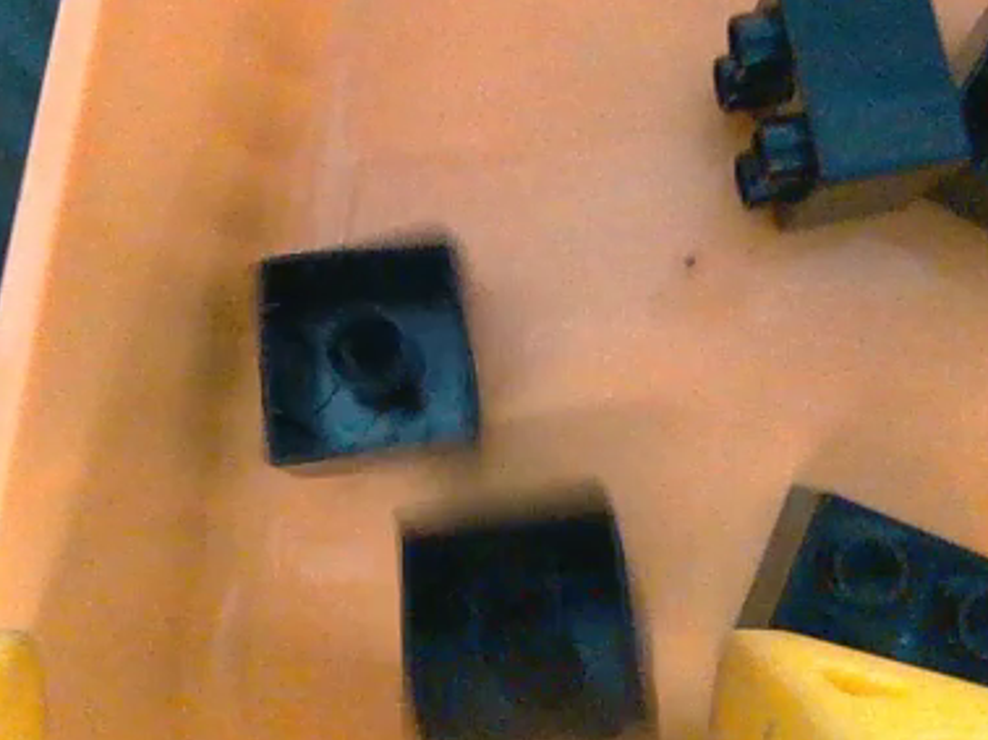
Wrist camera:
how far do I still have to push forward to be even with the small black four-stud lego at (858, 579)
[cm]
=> The small black four-stud lego at (858, 579): 3.8 cm.
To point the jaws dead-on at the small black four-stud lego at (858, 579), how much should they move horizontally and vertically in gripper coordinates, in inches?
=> You'd move 2.5 in to the right and 0.9 in down.
